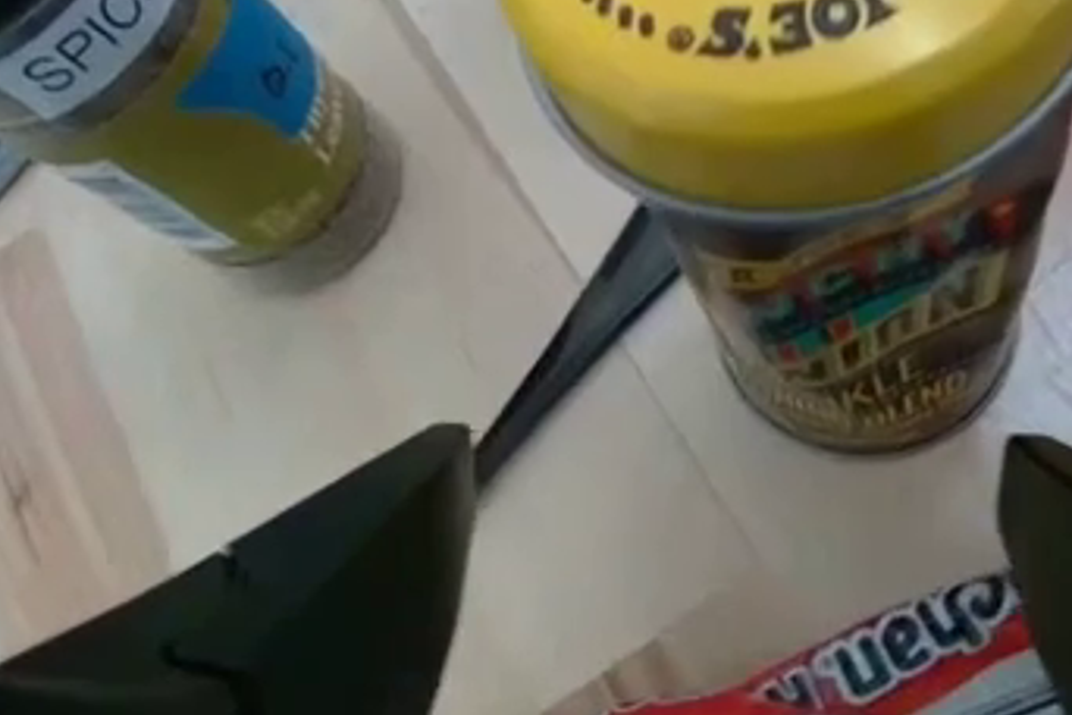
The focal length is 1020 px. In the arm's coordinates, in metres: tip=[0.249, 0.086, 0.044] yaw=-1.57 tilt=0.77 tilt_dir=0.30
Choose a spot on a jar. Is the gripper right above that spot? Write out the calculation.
Jar: pixel (851, 105)
Spot straight below the gripper: (814, 547)
Gap right in the picture ~ 0.016 m
Gap up in the picture ~ 0.014 m
Picture right, in the arm's axes = (cos(yaw), sin(yaw)) = (cos(-1.57), sin(-1.57)) = (0.001, -1.000)
Picture up, in the arm's axes = (-sin(yaw), cos(yaw)) = (1.000, 0.001)
Move = gap right * picture right + gap up * picture up = 0.016 * (0.001, -1.000) + 0.014 * (1.000, 0.001) = (0.014, -0.016) m
New position = tip + move = (0.249, 0.086) + (0.014, -0.016) = (0.263, 0.070) m
Length of the move = sqrt(0.014**2 + (-0.016)**2) = 0.021 m
Lined up (within 0.02 m)? 0.021 >= 0.02, so no
